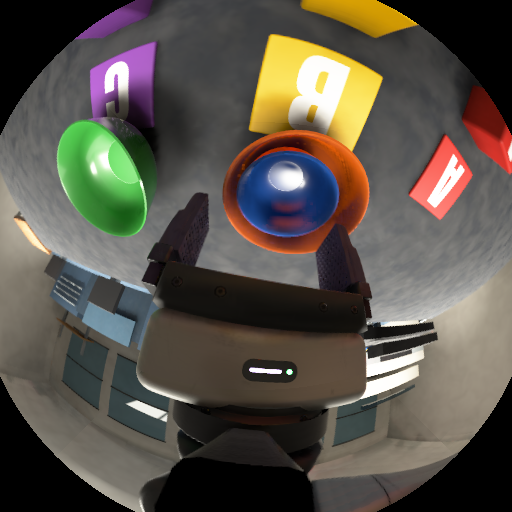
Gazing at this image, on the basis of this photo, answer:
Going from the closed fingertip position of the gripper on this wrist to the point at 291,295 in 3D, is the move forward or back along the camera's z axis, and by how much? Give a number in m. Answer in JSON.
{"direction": "back", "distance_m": 0.061}

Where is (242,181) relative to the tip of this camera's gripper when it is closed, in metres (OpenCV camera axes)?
(-0.020, -0.030, -0.014)

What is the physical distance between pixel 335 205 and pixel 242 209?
0.247 feet

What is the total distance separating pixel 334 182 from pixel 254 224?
0.08 m

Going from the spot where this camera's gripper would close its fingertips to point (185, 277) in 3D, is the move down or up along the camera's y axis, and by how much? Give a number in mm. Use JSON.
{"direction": "down", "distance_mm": 32}

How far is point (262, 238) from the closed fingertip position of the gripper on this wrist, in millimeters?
44

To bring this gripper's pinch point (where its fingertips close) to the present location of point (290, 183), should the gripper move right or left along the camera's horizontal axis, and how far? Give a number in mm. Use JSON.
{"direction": "right", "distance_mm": 24}

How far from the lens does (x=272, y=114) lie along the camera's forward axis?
109 mm

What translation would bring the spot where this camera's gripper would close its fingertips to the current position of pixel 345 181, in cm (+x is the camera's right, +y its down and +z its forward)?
(7.2, -4.5, 0.3)

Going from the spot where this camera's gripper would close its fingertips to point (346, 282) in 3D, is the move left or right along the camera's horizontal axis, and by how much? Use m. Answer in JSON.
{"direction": "right", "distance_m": 0.044}

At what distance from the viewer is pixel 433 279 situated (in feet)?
0.92

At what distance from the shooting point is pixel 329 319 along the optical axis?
0.209 ft

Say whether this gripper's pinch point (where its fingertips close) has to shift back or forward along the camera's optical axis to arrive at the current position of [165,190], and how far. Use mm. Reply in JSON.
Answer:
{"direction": "forward", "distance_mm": 59}

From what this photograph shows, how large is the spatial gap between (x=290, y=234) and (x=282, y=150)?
0.252 ft

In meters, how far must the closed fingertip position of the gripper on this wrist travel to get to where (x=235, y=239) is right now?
0.13

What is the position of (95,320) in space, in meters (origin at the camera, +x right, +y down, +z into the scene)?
(-1.869, 0.751, 1.254)

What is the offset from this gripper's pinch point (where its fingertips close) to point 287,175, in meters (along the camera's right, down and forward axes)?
(0.020, -0.054, 0.021)

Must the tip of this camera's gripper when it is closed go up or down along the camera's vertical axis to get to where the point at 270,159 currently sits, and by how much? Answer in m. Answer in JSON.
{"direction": "up", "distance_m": 0.061}

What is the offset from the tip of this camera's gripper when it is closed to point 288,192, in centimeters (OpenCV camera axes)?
(2.3, -4.1, 3.5)

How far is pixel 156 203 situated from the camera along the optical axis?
0.20 m
